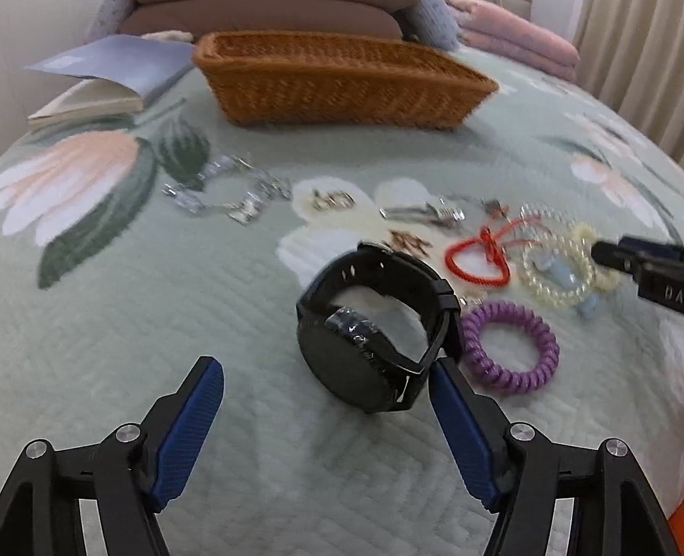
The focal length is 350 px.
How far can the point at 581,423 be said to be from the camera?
0.131 meters

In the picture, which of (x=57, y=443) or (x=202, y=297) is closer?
(x=57, y=443)

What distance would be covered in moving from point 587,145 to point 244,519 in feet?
2.073

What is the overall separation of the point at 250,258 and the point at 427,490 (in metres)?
0.135

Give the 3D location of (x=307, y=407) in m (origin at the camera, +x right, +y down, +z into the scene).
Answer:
(-0.013, 0.050, 0.128)

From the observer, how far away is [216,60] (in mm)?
203

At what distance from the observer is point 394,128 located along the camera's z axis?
30.7cm

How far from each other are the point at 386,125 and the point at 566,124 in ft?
1.435

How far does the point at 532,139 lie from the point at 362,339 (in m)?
0.405

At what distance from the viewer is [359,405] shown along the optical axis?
0.414 ft

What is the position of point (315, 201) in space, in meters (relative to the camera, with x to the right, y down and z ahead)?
(-0.016, -0.047, 0.211)

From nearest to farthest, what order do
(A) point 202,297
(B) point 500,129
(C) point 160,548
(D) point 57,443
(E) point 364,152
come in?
(C) point 160,548 → (D) point 57,443 → (A) point 202,297 → (E) point 364,152 → (B) point 500,129

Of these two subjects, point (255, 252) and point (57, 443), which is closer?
point (57, 443)

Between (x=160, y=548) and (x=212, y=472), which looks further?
(x=212, y=472)

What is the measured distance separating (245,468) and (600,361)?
0.192 m

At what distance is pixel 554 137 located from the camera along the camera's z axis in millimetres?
413

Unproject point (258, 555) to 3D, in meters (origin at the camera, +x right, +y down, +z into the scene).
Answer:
(-0.027, 0.093, 0.087)

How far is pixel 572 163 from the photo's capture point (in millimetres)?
352

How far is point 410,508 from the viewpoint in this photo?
106 mm

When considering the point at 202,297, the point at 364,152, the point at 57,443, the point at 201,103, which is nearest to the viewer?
the point at 57,443

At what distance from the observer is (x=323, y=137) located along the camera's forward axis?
27.4cm

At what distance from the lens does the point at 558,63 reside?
112.1 cm

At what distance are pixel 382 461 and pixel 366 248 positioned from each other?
0.301 ft
